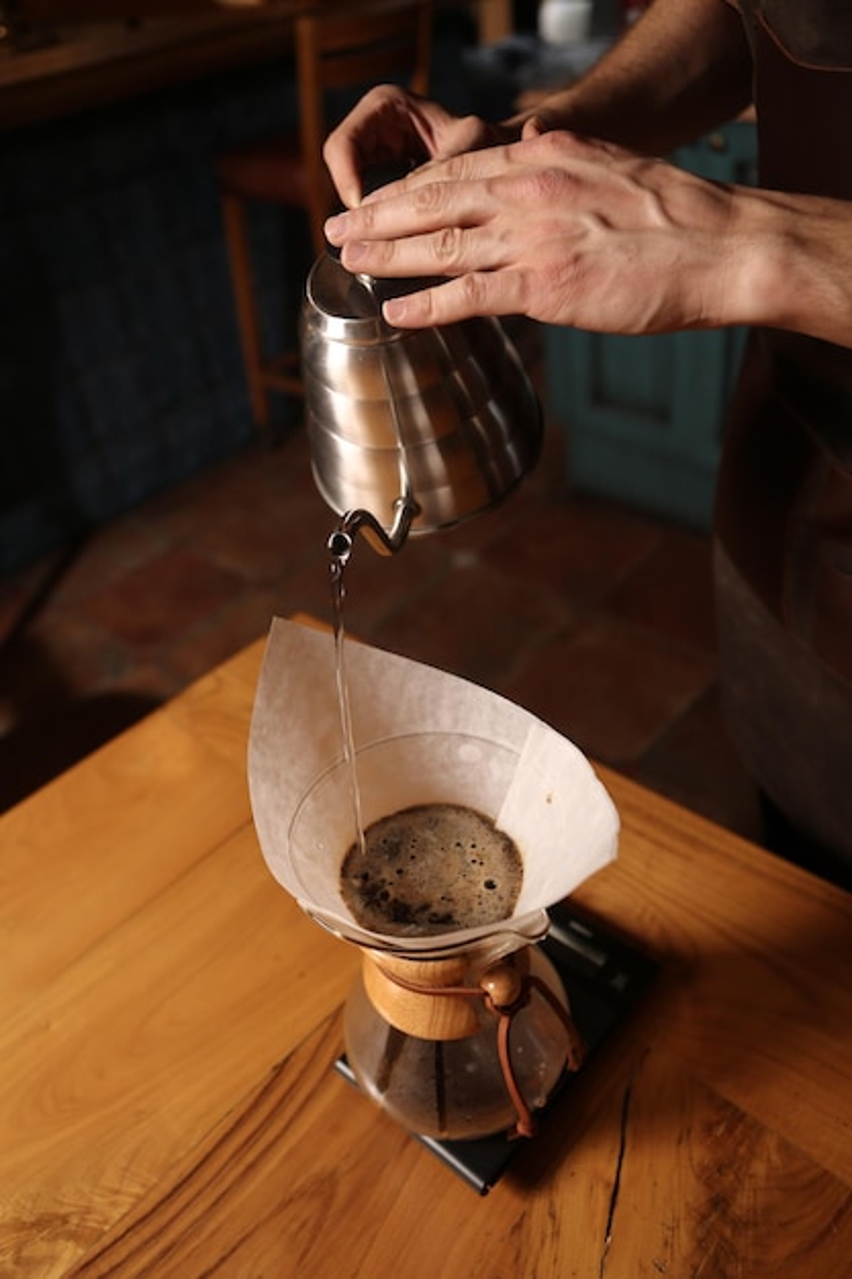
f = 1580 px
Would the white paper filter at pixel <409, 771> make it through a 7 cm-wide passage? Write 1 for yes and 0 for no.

0

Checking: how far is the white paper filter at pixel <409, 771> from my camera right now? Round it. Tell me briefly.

72 cm.

